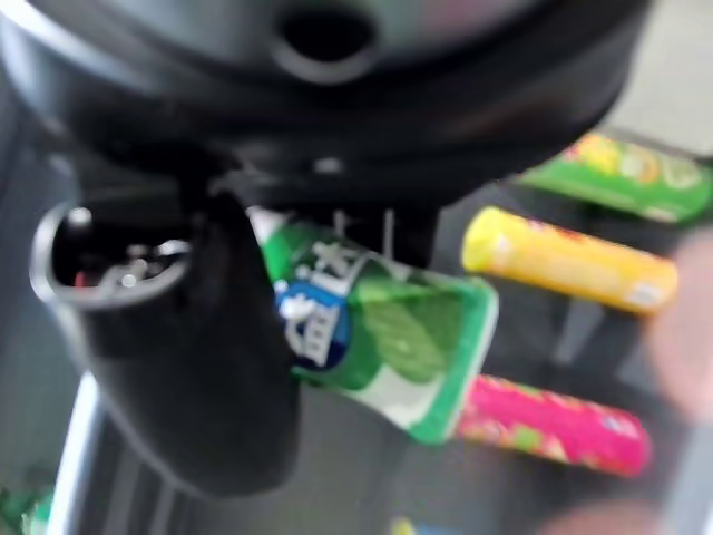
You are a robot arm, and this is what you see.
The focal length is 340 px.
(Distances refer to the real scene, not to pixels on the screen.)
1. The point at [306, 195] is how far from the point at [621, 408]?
40.4 centimeters.
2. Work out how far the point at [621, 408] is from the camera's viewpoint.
33.3 centimeters.
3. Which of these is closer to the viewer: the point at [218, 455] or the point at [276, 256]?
The point at [218, 455].
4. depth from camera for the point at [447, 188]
6.5 centimeters.
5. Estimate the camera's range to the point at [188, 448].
7.4 centimeters.
